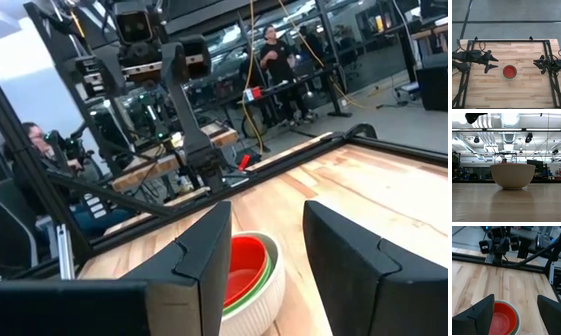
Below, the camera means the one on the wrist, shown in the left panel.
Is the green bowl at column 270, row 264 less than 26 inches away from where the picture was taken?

Yes

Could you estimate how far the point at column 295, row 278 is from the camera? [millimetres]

389 millimetres

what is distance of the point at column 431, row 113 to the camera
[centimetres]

298.7 centimetres

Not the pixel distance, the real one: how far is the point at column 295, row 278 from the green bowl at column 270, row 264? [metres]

0.080 metres

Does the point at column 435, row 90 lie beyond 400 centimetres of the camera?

No

